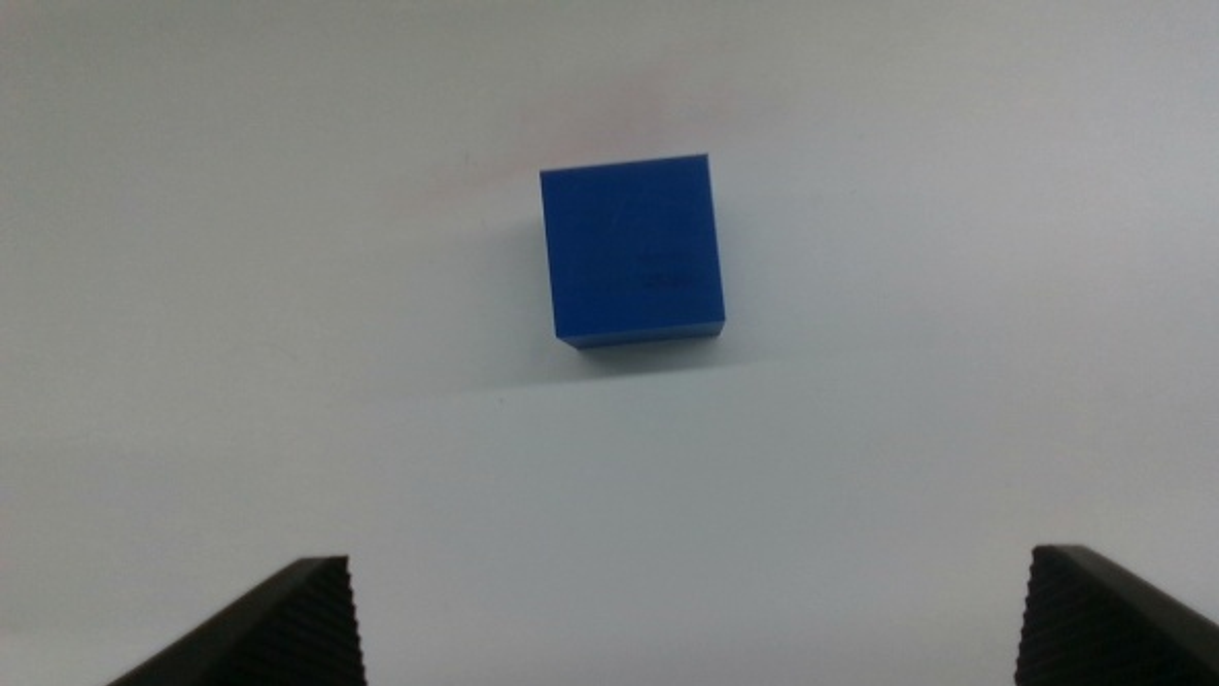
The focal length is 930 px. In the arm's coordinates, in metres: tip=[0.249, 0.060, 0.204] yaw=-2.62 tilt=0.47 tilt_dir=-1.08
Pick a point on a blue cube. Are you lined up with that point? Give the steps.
Blue cube: at (629, 213)
Spot straight below the gripper: (668, 540)
Offset right in the image ~ -0.012 m
Offset up in the image ~ 0.096 m
Image right, in the arm's axes = (cos(yaw), sin(yaw)) = (cos(-2.62), sin(-2.62)) = (-0.867, -0.498)
Image up, in the arm's axes = (-sin(yaw), cos(yaw)) = (0.498, -0.867)
Move = offset right * image right + offset up * image up = -0.012 * (-0.867, -0.498) + 0.096 * (0.498, -0.867) = (0.058, -0.077) m
New position = tip + move = (0.249, 0.060) + (0.058, -0.077) = (0.307, -0.017) m
Length of the move = sqrt(0.058**2 + (-0.077)**2) = 0.096 m
Lined up (within 0.02 m)? 0.096 >= 0.02, so no
